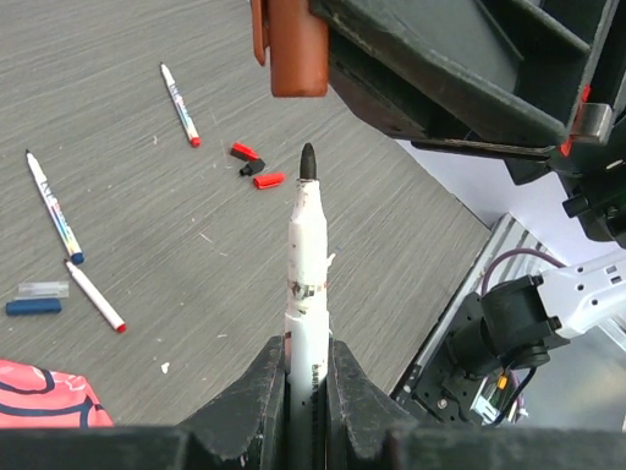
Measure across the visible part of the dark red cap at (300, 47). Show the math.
Physical size ≈ 1.4 cm
Edges: (253, 47), (328, 47)
Size in the image = 328 − 253 = 75 px
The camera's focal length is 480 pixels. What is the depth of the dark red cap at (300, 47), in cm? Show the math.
Distance from the camera = focal length × physical size / size in the image = 480 × 1.4 / 75 = 9.0 cm
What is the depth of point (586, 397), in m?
0.671
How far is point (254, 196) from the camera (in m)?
0.578
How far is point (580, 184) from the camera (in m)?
0.244
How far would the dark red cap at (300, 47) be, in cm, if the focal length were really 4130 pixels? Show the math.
Distance from the camera = focal length × physical size / size in the image = 4130 × 1.4 / 75 = 77.1 cm
